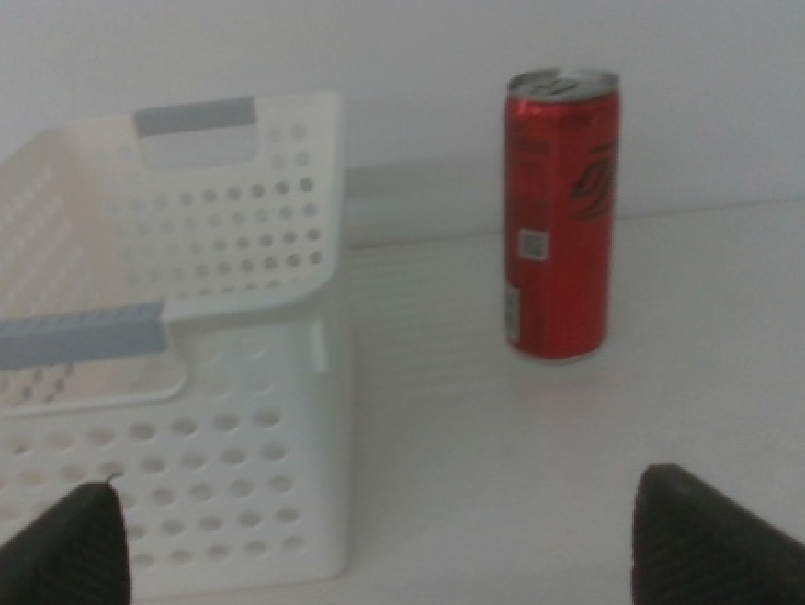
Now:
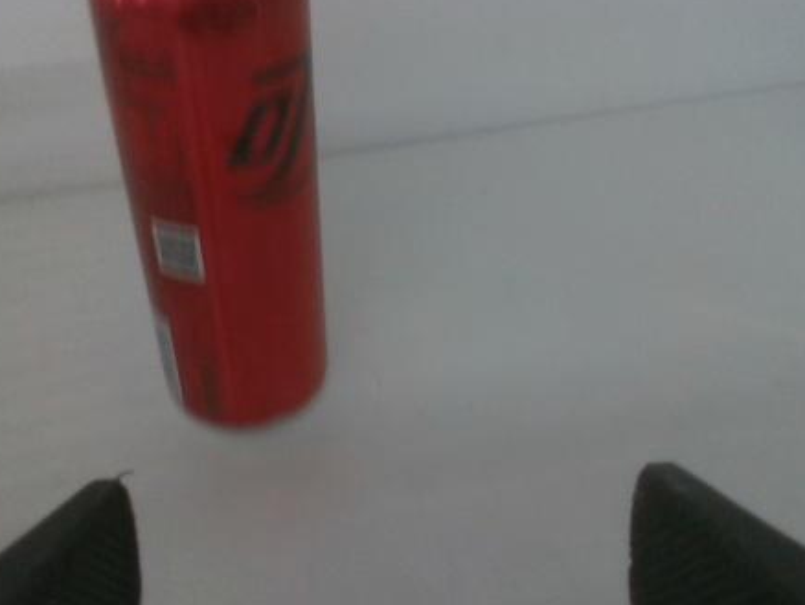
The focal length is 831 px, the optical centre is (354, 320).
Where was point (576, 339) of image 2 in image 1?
[783, 326]
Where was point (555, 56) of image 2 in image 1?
[782, 142]
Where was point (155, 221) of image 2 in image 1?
[521, 230]
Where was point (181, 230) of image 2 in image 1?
[536, 235]
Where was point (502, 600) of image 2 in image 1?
[717, 451]
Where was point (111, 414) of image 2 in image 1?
[467, 352]
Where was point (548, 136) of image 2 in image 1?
[777, 202]
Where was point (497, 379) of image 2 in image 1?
[722, 346]
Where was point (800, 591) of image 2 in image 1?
on the gripper
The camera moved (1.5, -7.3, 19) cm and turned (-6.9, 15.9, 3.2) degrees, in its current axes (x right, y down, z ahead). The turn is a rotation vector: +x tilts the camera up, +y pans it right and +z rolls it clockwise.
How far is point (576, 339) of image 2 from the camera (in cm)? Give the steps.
In image 1: (783, 326)
Lens distortion: small
Without the rotation = (783, 326) rotated by (6.9, -15.9, -3.2) degrees = (521, 213)
Disparity in y = 213 − 339 = -126 px
Pixels from centre = 213 − 320 = -107 px
Depth = (focal length × move down − pixels from centre × move ahead) ÷ disparity = (831 × (-7.3) − (-107) × 19) ÷ (-126) = (-6066.3 − (-2033)) ÷ (-126) = -4033.3 ÷ (-126) = 32.0 cm
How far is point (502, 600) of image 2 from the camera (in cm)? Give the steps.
In image 1: (717, 451)
Lens distortion: small
Without the rotation = (717, 451) rotated by (6.9, -15.9, -3.2) degrees = (467, 331)
Disparity in y = 331 − 600 = -269 px
Pixels from centre = 331 − 320 = 11 px
Depth = (focal length × move down − pixels from centre × move ahead) ÷ disparity = (831 × (-7.3) − 11 × 19) ÷ (-269) = (-6066.3 − 209) ÷ (-269) = -6275.3 ÷ (-269) = 23.3 cm
